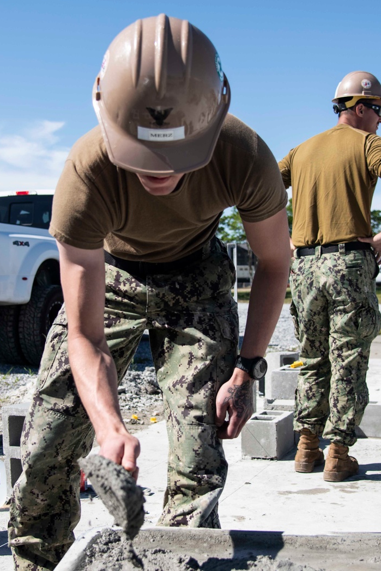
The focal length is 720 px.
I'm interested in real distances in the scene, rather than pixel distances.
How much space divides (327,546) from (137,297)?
3.56 ft

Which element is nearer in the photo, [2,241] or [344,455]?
[344,455]

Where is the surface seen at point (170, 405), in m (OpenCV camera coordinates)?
(-0.07, 0.43, 2.55)

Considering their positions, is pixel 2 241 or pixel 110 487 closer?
pixel 110 487

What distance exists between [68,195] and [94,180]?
0.09 m

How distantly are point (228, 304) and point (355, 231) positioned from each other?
202 centimetres

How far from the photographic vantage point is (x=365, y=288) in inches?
176

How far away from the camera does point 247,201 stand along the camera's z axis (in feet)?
7.99

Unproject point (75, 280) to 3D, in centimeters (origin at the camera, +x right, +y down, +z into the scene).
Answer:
(-37, -2, 233)

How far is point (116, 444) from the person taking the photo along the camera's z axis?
1914 mm

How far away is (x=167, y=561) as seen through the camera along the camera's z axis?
6.44 feet

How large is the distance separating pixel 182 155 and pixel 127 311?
2.76 feet

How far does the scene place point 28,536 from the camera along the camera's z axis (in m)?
2.52

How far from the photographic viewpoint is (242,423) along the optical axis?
251cm

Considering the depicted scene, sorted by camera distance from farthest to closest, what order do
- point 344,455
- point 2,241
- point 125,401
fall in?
1. point 2,241
2. point 125,401
3. point 344,455

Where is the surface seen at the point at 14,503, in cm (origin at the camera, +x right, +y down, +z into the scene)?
(-63, 78, 253)

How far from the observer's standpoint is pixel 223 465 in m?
2.50

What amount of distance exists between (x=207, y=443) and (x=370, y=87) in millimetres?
3128

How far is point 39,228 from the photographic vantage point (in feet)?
31.1

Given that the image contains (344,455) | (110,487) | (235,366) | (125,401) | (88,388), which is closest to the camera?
(110,487)

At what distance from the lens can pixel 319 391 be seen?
15.3ft

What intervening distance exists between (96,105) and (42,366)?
3.12ft

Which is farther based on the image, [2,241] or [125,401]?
[2,241]
